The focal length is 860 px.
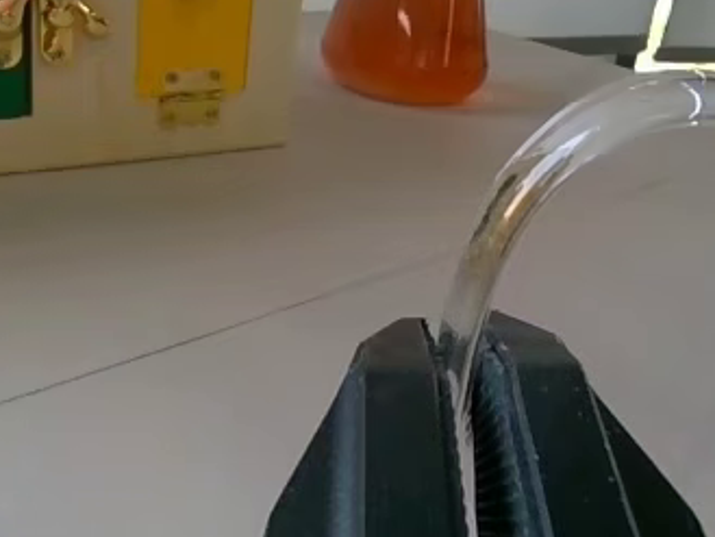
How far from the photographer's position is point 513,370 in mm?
77

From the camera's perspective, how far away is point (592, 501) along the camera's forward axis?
0.064 metres

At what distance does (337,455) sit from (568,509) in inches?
0.74

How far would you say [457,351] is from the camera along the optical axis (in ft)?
0.281

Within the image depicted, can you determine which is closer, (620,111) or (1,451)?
(620,111)

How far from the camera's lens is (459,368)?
0.085m

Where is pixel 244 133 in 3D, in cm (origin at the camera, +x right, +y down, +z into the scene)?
(-4.5, -5.4, 34.2)

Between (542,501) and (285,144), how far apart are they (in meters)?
0.308

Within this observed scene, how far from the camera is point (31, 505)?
0.156 meters

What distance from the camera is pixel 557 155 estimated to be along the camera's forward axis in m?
0.083

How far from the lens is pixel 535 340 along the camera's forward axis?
0.083 m

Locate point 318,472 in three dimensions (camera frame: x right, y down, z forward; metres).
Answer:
(-0.003, 0.017, 0.069)

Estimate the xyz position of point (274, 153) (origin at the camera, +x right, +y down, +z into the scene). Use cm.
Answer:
(-3.4, -4.7, 35.0)

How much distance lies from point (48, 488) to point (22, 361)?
4.5 centimetres

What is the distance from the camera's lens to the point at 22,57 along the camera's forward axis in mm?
271

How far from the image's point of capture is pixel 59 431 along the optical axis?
176 millimetres

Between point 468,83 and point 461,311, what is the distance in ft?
1.325

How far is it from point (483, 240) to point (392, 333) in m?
0.013

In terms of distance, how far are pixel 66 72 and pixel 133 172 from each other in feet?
0.136
